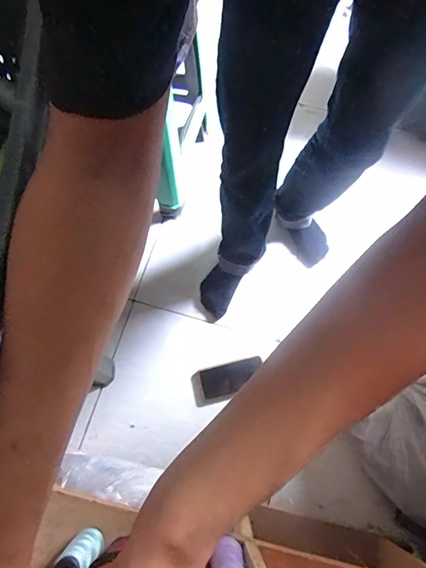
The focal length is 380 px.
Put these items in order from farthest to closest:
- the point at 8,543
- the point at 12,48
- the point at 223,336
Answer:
the point at 223,336, the point at 12,48, the point at 8,543

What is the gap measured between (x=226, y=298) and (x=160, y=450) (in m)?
0.410

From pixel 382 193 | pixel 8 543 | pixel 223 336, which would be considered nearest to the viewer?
pixel 8 543

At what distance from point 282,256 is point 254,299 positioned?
15.3 centimetres

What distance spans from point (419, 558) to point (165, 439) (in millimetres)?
552

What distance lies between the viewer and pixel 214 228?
104.1 cm

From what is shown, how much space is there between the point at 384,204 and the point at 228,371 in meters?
0.759

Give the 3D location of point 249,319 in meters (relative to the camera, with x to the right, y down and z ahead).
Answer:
(0.098, 0.097, 1.028)

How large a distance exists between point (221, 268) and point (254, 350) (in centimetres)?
24.0

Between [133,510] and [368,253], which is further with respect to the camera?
[133,510]

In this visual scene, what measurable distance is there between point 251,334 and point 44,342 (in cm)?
81.8

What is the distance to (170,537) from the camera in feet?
0.590

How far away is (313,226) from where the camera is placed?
1.049 m

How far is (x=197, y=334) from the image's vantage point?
995mm

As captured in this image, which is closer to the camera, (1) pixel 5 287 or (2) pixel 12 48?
(1) pixel 5 287

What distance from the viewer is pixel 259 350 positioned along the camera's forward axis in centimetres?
100.6

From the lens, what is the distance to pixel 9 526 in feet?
0.662

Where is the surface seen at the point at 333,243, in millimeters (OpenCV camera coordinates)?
(394, -131, 1244)

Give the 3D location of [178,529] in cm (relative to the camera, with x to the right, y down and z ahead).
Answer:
(-1.6, 11.6, 18.0)

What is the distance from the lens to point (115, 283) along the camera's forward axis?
0.255 m

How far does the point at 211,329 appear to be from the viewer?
1.005 metres

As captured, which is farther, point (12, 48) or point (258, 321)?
point (258, 321)

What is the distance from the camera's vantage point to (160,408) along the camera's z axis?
0.908 m
